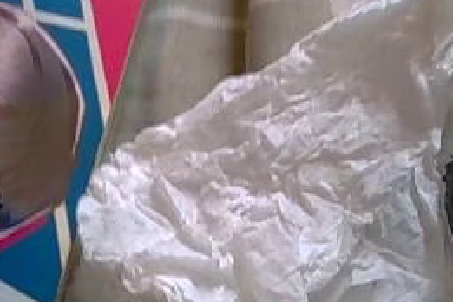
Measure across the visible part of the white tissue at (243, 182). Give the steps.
True size ≈ 5.0 cm
Opposite edges: (110, 158), (442, 220)
Apparent size = √((442 − 110)² + (220 − 158)²) = 338 px
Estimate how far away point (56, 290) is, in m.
0.101
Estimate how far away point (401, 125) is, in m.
0.104
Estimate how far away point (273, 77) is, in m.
0.107
